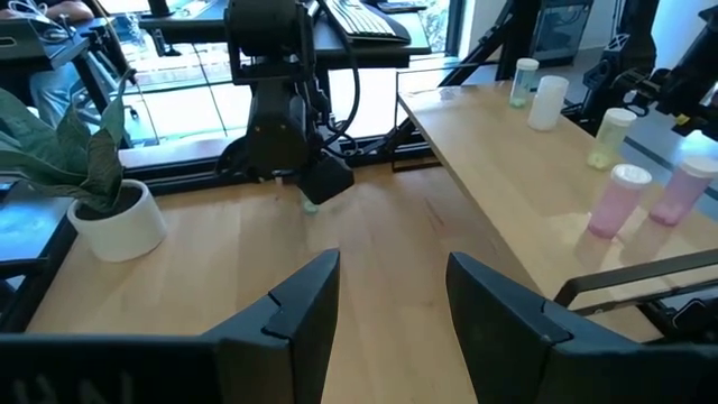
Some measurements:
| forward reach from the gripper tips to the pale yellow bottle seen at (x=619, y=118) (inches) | 10.6 |
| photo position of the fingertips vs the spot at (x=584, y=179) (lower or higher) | lower |
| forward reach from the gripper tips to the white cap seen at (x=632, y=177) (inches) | 6.9 |
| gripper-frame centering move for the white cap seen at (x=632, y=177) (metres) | 0.200 right / 0.020 down |
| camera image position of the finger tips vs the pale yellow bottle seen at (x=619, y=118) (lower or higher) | lower |
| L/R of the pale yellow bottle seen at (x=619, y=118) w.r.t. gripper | right |
